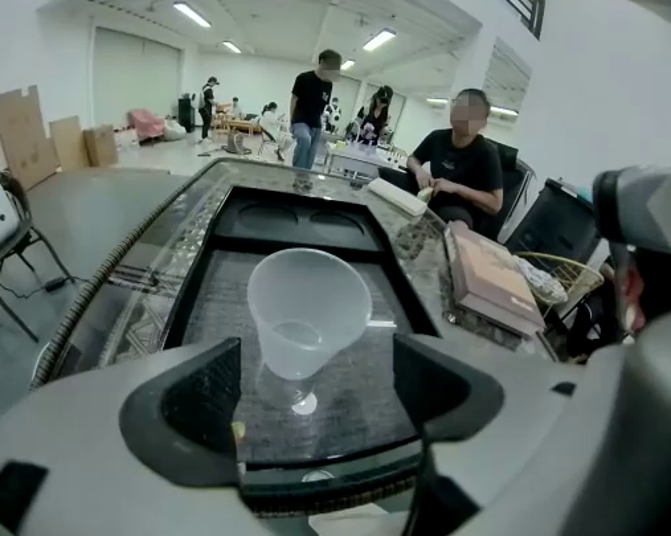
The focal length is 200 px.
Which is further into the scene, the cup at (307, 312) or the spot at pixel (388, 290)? the spot at pixel (388, 290)
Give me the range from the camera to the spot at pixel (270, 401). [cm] about 12.5 centimeters
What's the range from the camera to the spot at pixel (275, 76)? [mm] about 3812 millimeters
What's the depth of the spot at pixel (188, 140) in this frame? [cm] about 340.5 centimeters
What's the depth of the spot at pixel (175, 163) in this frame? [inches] about 93.7 inches
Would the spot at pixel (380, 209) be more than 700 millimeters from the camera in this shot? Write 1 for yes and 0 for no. 0
